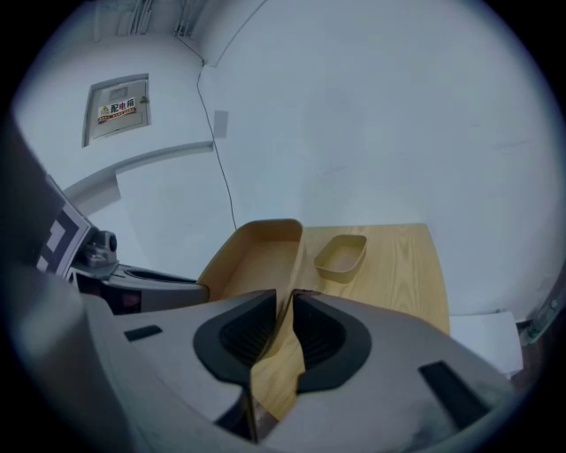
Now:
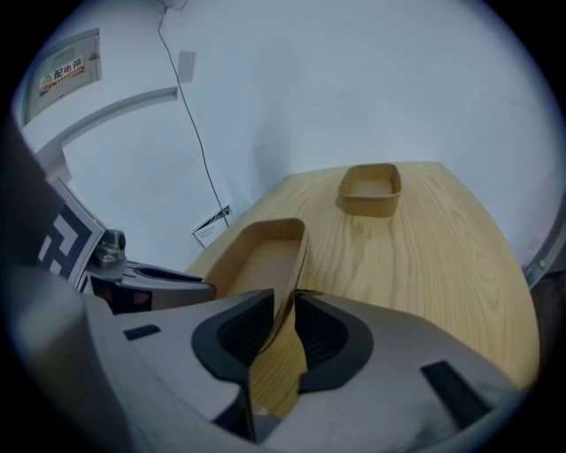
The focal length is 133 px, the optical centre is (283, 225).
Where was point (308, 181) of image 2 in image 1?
[308, 240]
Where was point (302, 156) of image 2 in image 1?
[307, 215]
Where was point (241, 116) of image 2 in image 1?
[262, 178]
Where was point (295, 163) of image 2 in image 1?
[302, 220]
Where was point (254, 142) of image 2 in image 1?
[271, 200]
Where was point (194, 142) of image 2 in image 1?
[224, 192]
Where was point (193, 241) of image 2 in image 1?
hidden
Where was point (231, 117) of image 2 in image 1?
[254, 177]
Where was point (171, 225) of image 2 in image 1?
[199, 257]
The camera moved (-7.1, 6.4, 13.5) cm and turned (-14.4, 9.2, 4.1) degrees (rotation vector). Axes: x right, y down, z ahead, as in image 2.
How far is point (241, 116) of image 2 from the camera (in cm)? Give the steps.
In image 1: (262, 178)
Lens distortion: too large to triangulate
Depth by eye ≈ 49.8 cm
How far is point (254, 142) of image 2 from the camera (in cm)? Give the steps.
In image 1: (271, 200)
Lens distortion: too large to triangulate
Depth by eye ≈ 56.6 cm
